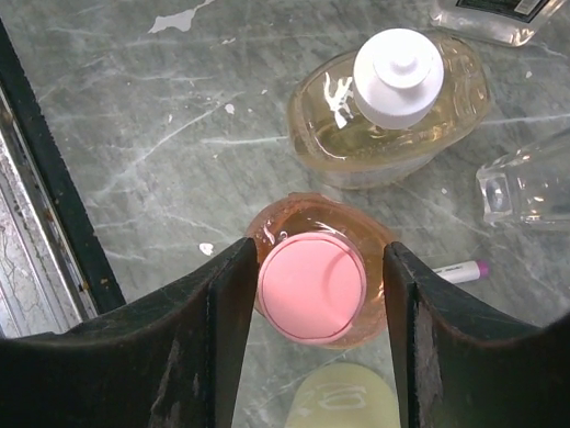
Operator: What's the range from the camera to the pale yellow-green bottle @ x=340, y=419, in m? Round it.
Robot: Around 0.22 meters.
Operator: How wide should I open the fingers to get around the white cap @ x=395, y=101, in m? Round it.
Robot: 0.03 meters or so.
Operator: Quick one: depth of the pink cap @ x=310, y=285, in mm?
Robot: The camera is 116 millimeters from the pink cap @ x=310, y=285.
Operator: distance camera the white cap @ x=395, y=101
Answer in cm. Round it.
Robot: I'd estimate 14 centimeters.
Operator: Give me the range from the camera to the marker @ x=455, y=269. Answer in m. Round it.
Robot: Close to 0.31 meters.
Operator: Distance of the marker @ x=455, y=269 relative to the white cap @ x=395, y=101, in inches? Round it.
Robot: Approximately 8 inches.
